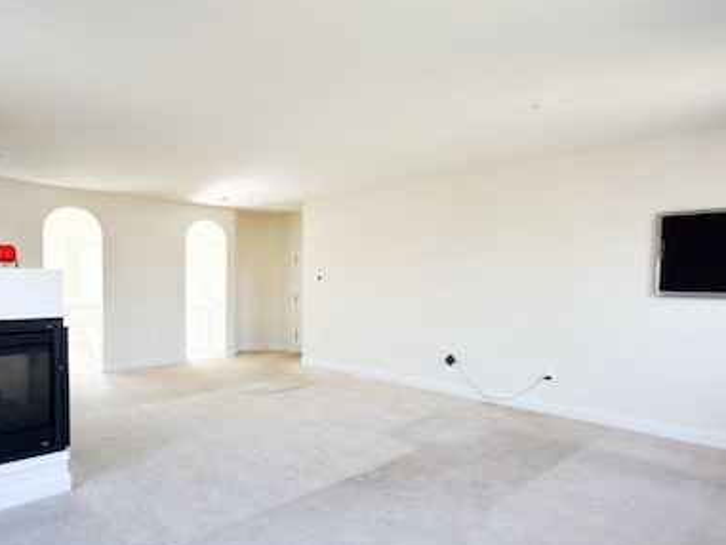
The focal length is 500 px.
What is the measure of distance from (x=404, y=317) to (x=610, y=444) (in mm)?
2868

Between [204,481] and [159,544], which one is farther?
[204,481]

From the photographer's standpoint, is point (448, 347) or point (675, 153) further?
point (448, 347)

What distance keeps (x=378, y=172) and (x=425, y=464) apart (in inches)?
136

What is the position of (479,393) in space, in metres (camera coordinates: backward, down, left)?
(-5.78, 1.40, -1.31)

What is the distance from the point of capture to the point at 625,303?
15.7 feet

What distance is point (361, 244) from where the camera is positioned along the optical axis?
279 inches

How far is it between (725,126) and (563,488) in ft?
10.5

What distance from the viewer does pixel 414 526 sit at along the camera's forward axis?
2.73 meters

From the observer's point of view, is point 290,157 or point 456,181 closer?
point 290,157

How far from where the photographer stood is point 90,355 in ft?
26.8

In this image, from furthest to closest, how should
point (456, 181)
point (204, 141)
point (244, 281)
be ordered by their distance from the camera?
point (244, 281), point (456, 181), point (204, 141)

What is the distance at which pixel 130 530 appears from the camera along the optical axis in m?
2.53

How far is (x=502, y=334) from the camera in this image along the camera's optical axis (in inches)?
220

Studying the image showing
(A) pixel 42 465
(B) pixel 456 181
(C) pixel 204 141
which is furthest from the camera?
(B) pixel 456 181

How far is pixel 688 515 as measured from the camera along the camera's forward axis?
119 inches

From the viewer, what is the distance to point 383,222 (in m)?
6.82

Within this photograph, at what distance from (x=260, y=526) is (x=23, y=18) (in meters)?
2.83

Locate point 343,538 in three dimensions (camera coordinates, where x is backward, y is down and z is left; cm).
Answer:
(-256, 140, 11)

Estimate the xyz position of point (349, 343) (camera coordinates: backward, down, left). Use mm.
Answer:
(-7223, 1058, 225)

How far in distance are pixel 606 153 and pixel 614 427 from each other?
2572 mm

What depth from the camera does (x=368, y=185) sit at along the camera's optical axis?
6.84 metres

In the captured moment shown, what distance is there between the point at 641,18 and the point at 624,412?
3547 mm
